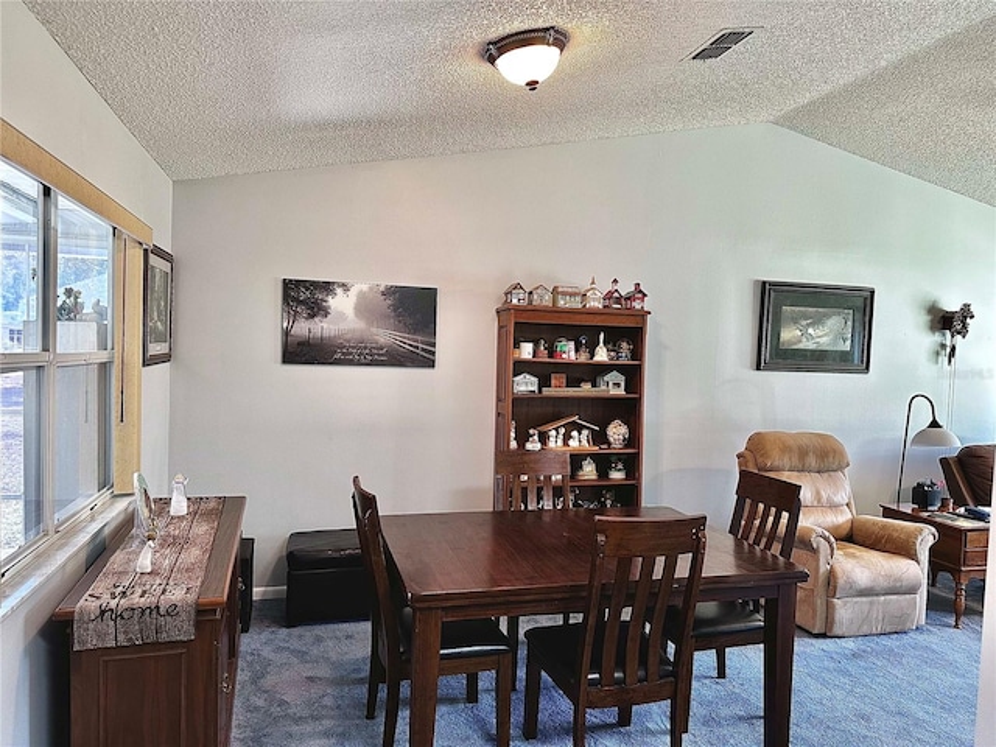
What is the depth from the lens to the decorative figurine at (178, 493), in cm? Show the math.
Edge pixels: (178, 474), (178, 517)
Real size across the view ~ 17.2 cm
Size in the image = 517 - 474 = 43 px
Focal length ~ 730 px
Distance = focal length * real size / size in the image = 730 * 17.2 / 43 = 292.0 cm
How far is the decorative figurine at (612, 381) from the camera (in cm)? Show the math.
Edge pixels: (595, 381), (625, 381)
Real size across the view ~ 19.4 cm
Size in the image = 625 - 595 = 30 px
Distance = focal length * real size / size in the image = 730 * 19.4 / 30 = 472.1 cm
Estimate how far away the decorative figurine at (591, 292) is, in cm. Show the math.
Edge pixels: (593, 276), (592, 308)
Real size across the view ~ 20.0 cm
Size in the image = sqrt((593 - 592)**2 + (308 - 276)**2) = 32 px
Distance = focal length * real size / size in the image = 730 * 20.0 / 32 = 456.2 cm
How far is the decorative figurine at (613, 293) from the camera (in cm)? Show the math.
Edge pixels: (613, 278), (613, 308)
Real size across the view ~ 18.7 cm
Size in the image = 308 - 278 = 30 px
Distance = focal length * real size / size in the image = 730 * 18.7 / 30 = 455.0 cm
